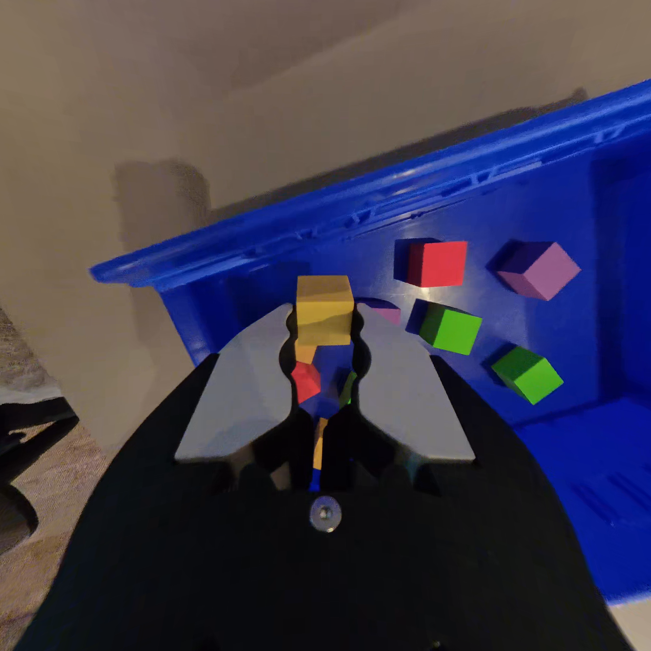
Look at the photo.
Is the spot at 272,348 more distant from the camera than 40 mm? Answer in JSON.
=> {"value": true}
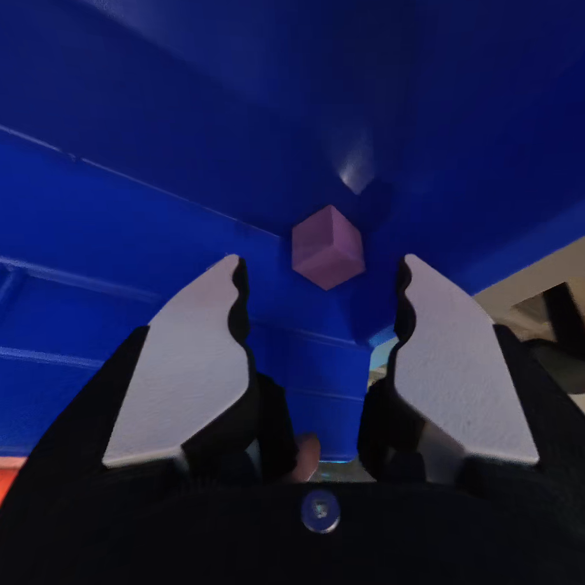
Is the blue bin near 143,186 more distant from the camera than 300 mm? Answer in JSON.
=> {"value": false}
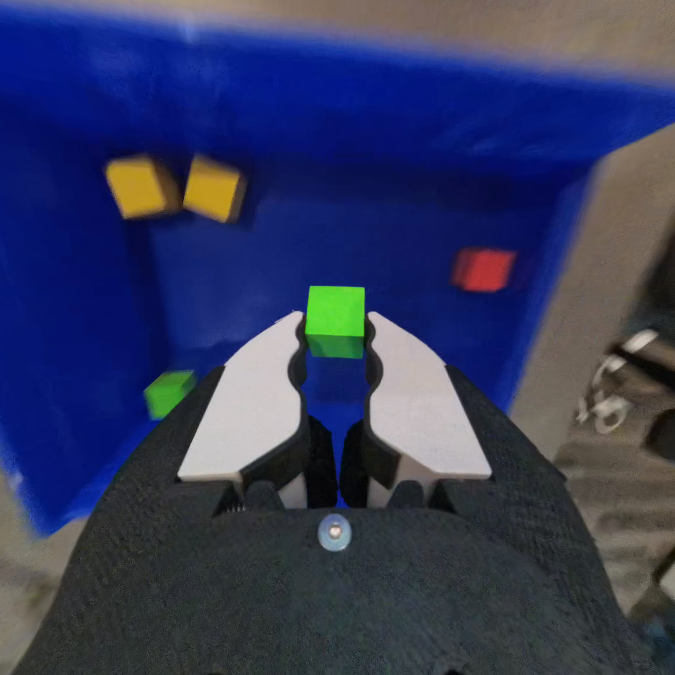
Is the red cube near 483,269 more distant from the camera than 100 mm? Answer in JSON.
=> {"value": true}
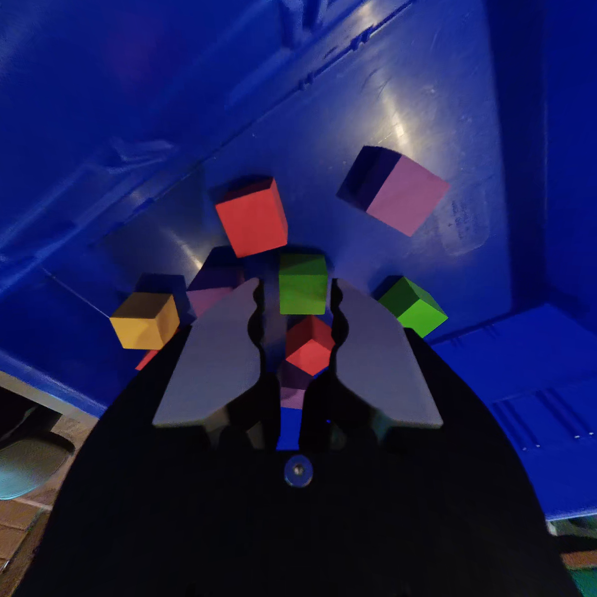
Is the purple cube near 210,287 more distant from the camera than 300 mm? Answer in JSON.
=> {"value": false}
